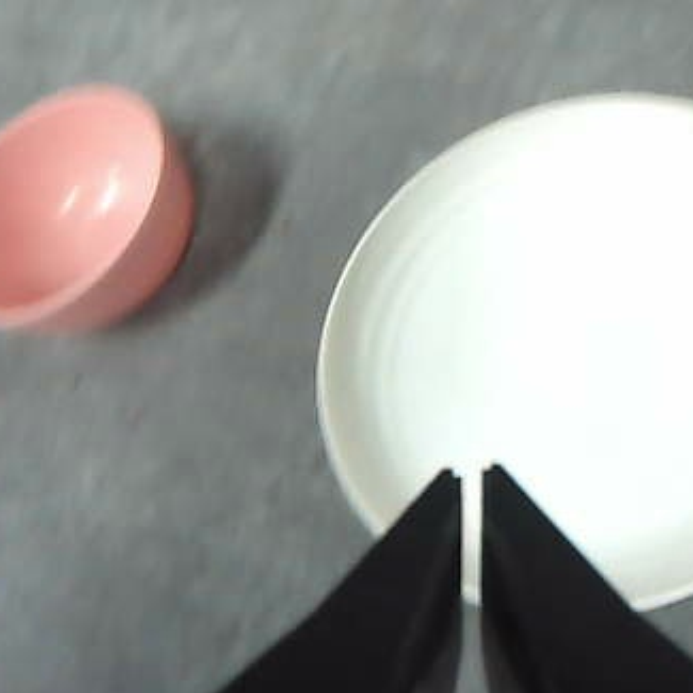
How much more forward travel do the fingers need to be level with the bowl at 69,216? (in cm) Something like 35.5 cm.
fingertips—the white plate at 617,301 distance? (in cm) 25.1 cm, roughly.
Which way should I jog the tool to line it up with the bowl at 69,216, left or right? Left, as far as I can tell.
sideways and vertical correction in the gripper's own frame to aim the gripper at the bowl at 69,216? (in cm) It's 19.9 cm left and 7.8 cm down in the gripper's frame.
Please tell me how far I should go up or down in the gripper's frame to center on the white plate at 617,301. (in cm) It's 7.3 cm down.
